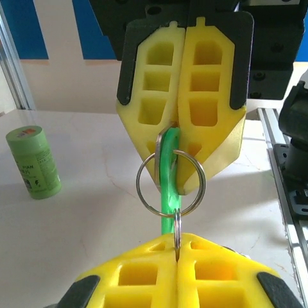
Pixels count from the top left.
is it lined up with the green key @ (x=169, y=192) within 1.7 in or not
yes
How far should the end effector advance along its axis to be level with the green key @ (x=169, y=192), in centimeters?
0.9
